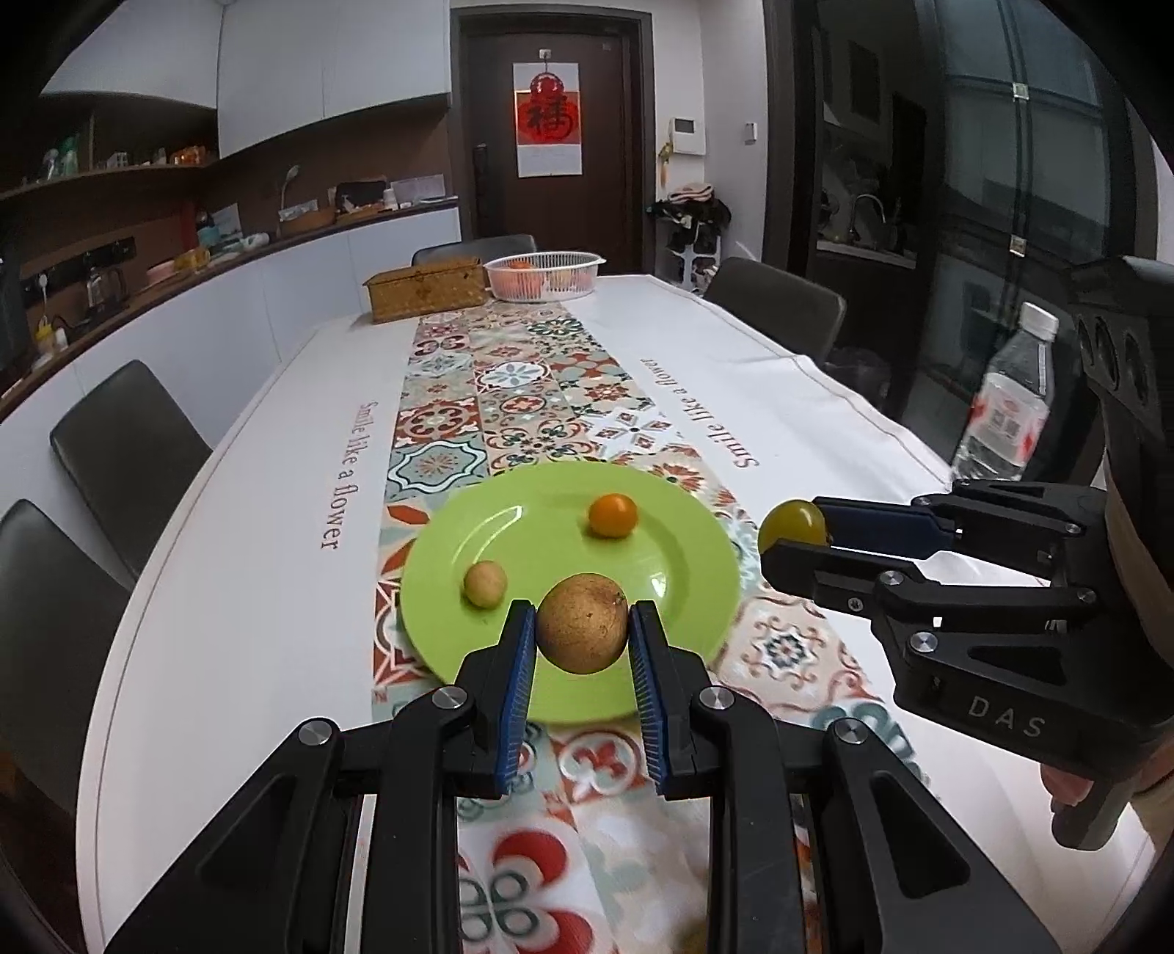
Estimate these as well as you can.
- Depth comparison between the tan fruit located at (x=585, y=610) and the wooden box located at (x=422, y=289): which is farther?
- the wooden box
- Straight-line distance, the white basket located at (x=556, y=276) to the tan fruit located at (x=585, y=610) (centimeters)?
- 89 centimeters
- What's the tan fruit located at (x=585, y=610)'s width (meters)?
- 0.02 meters
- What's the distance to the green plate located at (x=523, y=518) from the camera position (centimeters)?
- 33 centimeters
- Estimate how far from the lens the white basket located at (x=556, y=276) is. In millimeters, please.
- 853 millimeters
